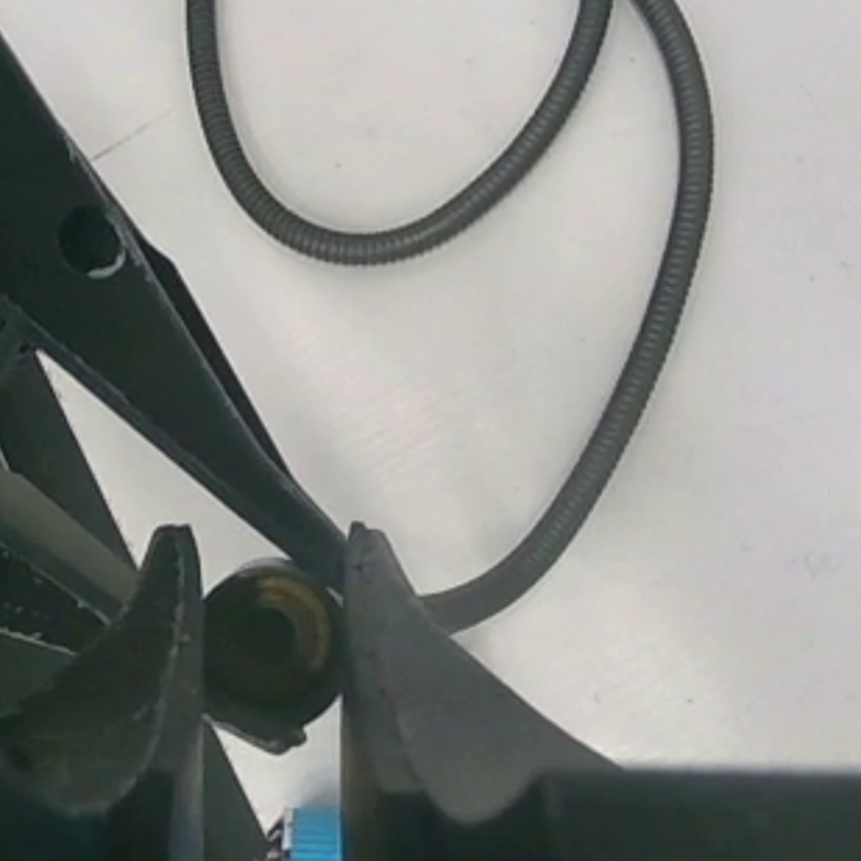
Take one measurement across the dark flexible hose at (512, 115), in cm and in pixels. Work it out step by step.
True span ≈ 19.2 cm
Opposite edges: (267, 232), (690, 31)
Apparent span = sqrt((690 - 267)^2 + (232 - 31)^2) = 468 px
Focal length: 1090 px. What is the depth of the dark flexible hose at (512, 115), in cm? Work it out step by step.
Depth = focal length * true span / apparent span = 1090 * 19.2 / 468 = 44.7 cm
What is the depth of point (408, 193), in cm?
46.6
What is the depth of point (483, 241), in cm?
45.4
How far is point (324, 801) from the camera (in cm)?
41.1
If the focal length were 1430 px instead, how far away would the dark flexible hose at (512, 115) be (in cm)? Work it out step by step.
Depth = focal length * true span / apparent span = 1430 * 19.2 / 468 = 58.7 cm
